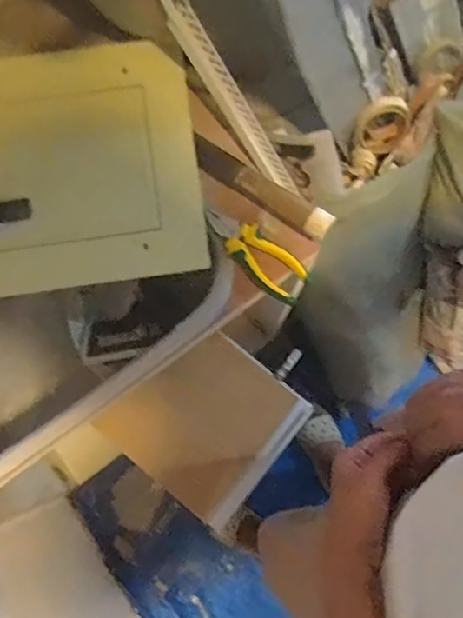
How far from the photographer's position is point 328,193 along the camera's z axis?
78.5cm

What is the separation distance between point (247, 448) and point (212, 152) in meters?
0.676

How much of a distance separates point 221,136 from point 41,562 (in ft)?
2.903

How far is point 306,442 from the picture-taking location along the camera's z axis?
4.524ft

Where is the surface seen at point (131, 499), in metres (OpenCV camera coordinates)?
(-0.274, 0.521, 1.393)

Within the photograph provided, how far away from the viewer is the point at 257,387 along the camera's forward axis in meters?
1.096

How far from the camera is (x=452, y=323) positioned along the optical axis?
1130 millimetres

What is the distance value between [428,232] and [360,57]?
0.396 m

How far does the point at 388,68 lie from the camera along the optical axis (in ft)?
2.790

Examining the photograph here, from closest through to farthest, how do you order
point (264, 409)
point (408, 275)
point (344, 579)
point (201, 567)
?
point (344, 579) < point (408, 275) < point (264, 409) < point (201, 567)

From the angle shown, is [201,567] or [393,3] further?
[201,567]

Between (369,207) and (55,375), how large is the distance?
59.7 centimetres

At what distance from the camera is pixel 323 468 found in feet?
4.513

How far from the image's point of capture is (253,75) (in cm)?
68.6

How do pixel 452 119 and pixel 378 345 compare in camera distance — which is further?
pixel 378 345

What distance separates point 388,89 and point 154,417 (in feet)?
2.506

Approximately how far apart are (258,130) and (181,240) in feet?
0.633

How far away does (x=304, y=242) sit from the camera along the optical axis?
635 mm

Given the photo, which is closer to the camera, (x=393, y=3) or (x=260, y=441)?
(x=393, y=3)

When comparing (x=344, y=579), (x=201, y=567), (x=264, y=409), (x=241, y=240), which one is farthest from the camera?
(x=201, y=567)

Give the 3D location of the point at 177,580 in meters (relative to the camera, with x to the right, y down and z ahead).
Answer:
(-0.145, 0.730, 1.372)

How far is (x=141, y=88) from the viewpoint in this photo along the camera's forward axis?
62.6 cm

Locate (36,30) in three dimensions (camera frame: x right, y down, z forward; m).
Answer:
(-0.264, -0.377, 0.681)
